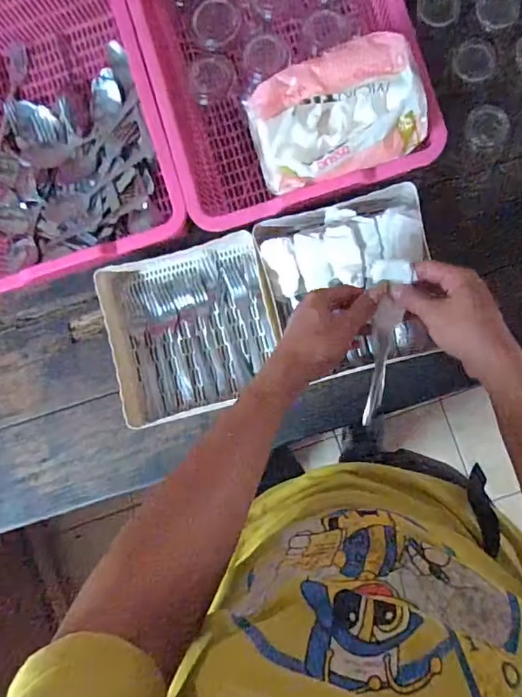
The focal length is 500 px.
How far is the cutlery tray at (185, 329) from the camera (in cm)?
65.9
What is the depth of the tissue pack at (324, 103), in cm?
53.7
